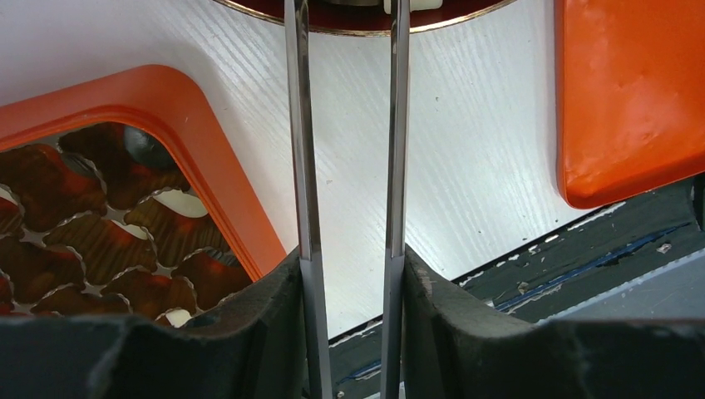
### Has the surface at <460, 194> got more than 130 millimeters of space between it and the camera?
yes

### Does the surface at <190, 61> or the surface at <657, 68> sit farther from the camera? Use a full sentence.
Of the surface at <190, 61> and the surface at <657, 68>, the one with the larger depth is the surface at <657, 68>.

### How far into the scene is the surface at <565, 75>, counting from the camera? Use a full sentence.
Seen from the camera, the surface at <565, 75> lies at a depth of 207 millimeters.

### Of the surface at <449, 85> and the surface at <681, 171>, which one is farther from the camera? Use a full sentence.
Of the surface at <681, 171> and the surface at <449, 85>, the one with the larger depth is the surface at <681, 171>.

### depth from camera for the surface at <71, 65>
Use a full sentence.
The surface at <71, 65> appears at a camera distance of 175 millimeters.

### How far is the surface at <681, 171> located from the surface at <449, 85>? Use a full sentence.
The vector from the surface at <681, 171> to the surface at <449, 85> has a length of 200 millimeters.

